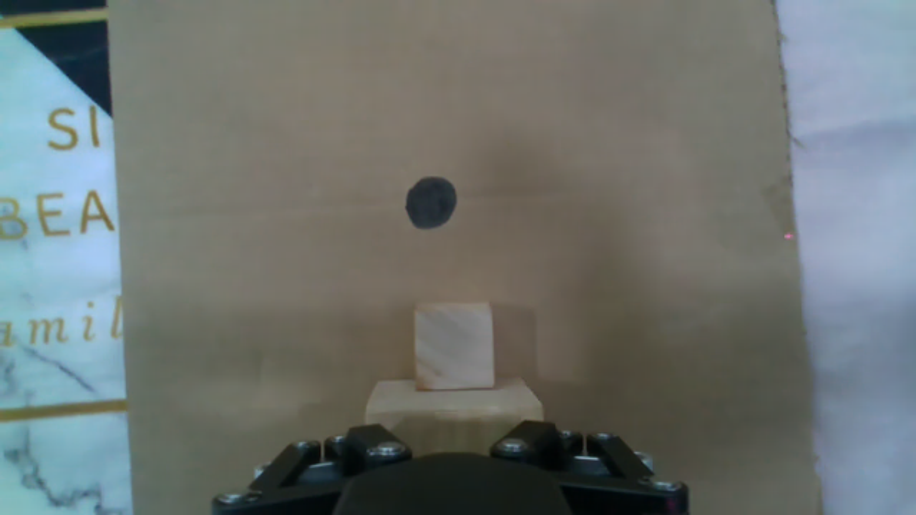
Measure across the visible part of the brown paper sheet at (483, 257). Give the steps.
Real span ~ 28.7 cm
Opposite edges: (123, 257), (796, 257)
Apparent span = 796 - 123 = 673 px
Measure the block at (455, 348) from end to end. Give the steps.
Real span ~ 2.6 cm
Opposite edges: (455, 303), (455, 388)
Apparent span = 388 - 303 = 85 px
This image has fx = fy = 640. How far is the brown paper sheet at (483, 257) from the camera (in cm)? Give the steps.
Distance from the camera = focal length * real span / apparent span = 640 * 28.7 / 673 = 27.3 cm
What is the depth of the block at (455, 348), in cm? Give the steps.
Distance from the camera = focal length * real span / apparent span = 640 * 2.6 / 85 = 19.6 cm
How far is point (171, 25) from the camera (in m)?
0.278
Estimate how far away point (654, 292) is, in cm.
27.8
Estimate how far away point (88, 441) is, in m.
0.277
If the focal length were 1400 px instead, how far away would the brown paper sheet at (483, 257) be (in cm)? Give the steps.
Distance from the camera = focal length * real span / apparent span = 1400 * 28.7 / 673 = 59.7 cm
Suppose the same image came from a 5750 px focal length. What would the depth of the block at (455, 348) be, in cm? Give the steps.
Distance from the camera = focal length * real span / apparent span = 5750 * 2.6 / 85 = 175.9 cm
